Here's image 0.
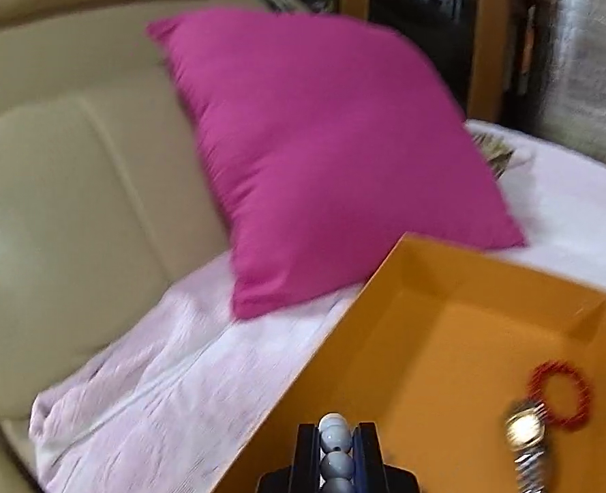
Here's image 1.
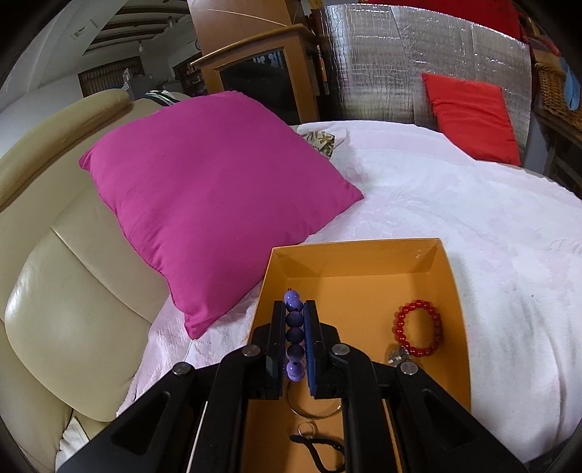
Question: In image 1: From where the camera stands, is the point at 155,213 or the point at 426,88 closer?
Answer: That's the point at 155,213.

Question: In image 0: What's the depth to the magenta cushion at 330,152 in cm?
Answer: Somewhere near 38.0 centimetres.

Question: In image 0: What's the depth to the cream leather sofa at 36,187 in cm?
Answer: The cream leather sofa at 36,187 sits about 34.1 centimetres away.

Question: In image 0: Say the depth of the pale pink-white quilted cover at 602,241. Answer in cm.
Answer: It's about 53.2 centimetres away.

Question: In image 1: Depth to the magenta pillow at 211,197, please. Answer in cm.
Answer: Somewhere near 25.6 centimetres.

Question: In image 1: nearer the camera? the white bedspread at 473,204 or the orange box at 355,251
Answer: The nearer one is the orange box.

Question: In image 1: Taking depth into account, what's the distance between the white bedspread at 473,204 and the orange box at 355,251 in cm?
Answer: Close to 32.7 centimetres.

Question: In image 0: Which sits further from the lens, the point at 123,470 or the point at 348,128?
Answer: The point at 348,128 is the more distant one.

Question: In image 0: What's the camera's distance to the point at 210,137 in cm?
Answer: That's 39.2 centimetres.

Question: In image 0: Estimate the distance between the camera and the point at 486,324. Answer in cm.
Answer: Looks like 35.1 centimetres.

